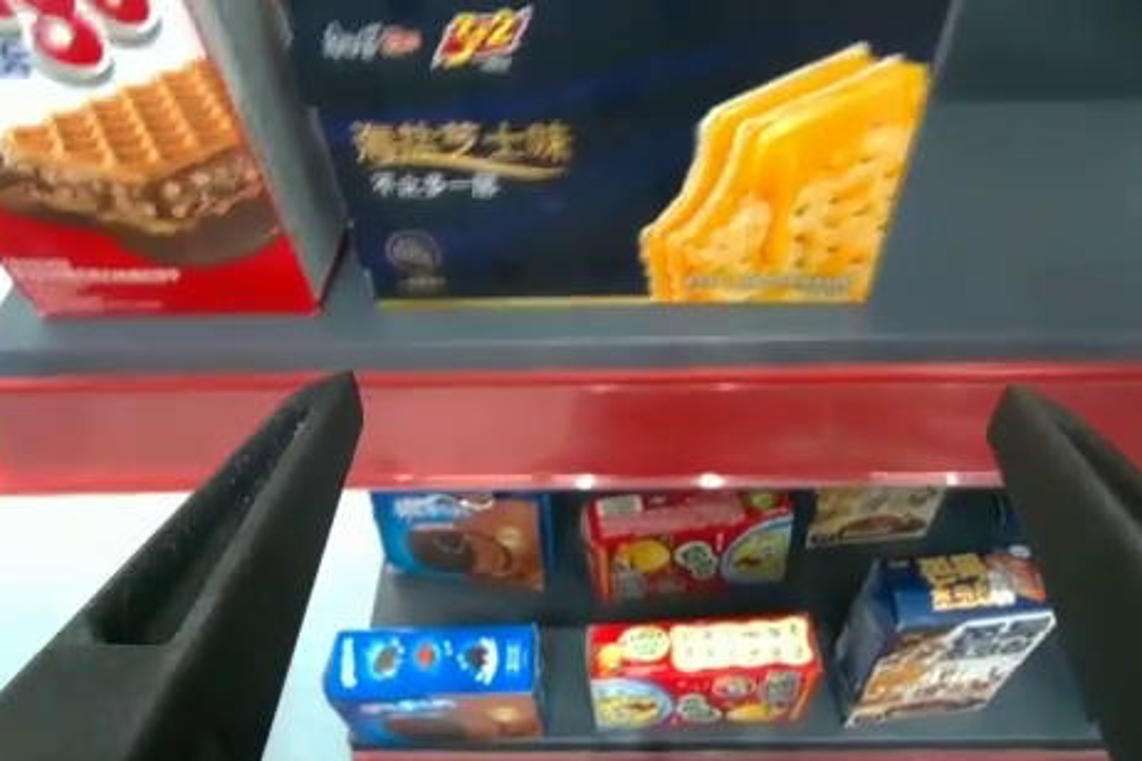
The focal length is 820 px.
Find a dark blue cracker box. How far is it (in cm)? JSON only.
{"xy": [438, 683], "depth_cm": 52.3}
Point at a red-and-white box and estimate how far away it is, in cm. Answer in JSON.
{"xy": [97, 161], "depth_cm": 22.1}
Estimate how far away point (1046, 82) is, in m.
0.352
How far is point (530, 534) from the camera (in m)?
0.597
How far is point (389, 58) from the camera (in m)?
0.198
